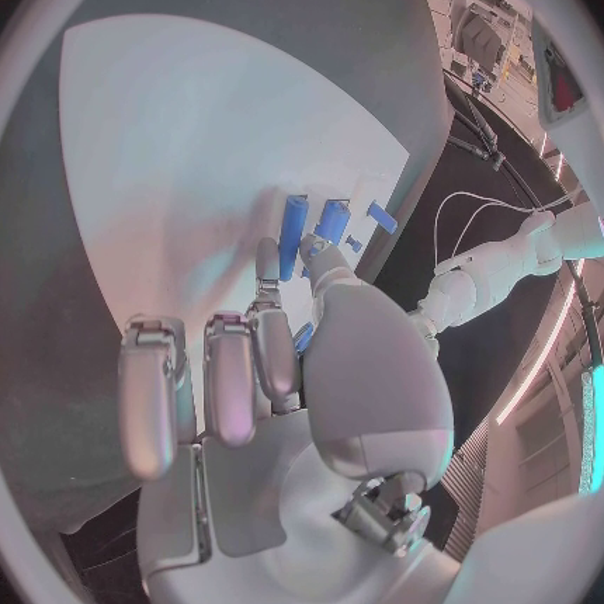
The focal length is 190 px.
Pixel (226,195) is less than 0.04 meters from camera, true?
no
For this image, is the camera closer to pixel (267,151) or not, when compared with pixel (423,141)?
yes
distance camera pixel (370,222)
roughly 0.293 meters
